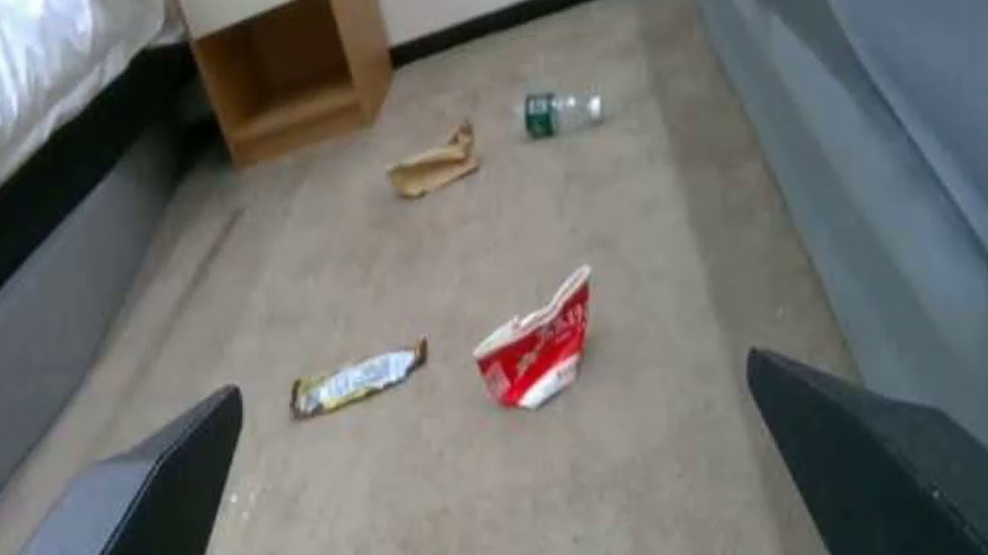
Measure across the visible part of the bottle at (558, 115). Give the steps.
Actual size ≈ 16.6 cm
Endpoints: (516, 115), (602, 115)
Size in pixels = 602 - 516 = 86 px
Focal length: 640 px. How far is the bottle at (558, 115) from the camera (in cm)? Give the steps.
Depth = focal length * actual size / size in pixels = 640 * 16.6 / 86 = 123.5 cm
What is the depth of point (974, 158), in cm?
36.6
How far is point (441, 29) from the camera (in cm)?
181.7
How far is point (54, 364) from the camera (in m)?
1.149
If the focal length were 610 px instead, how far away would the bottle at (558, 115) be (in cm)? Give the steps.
Depth = focal length * actual size / size in pixels = 610 * 16.6 / 86 = 117.7 cm
